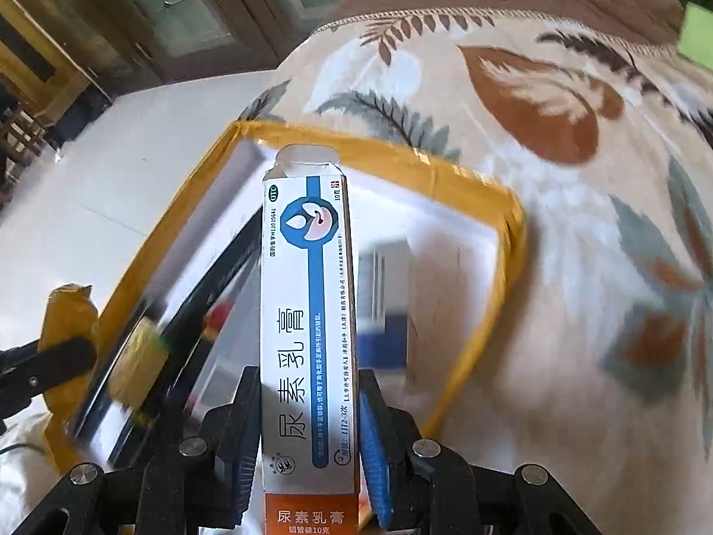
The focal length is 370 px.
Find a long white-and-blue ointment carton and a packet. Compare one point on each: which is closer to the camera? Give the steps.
Long white-and-blue ointment carton: pixel (310, 321), depth ≈ 11.2 cm
Packet: pixel (68, 321), depth ≈ 15.8 cm
Depths: 11.2 < 15.8
Closer: long white-and-blue ointment carton
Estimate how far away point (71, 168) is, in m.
1.778
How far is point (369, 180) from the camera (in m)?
0.227
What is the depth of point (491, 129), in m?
0.207
